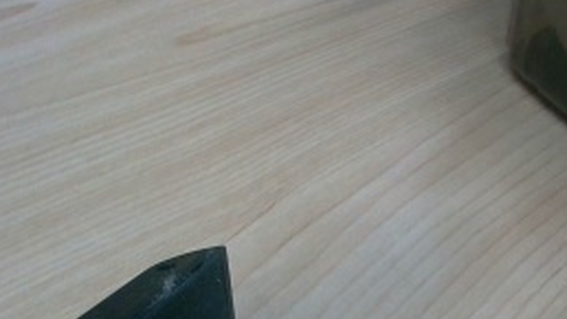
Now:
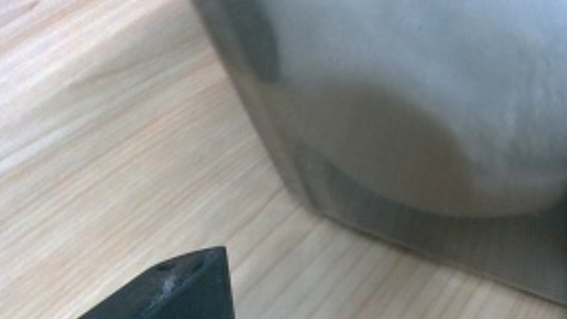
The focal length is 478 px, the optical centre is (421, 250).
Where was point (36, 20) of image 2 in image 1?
out of view
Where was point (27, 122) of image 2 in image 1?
out of view
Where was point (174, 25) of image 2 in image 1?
out of view
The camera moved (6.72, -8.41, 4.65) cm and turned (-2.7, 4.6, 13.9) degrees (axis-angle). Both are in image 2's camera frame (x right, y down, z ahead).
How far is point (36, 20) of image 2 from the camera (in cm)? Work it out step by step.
In image 1: out of view, so can't triangulate
Depth ≈ 19.9 cm
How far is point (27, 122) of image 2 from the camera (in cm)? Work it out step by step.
In image 1: out of view, so can't triangulate
Depth ≈ 17.1 cm
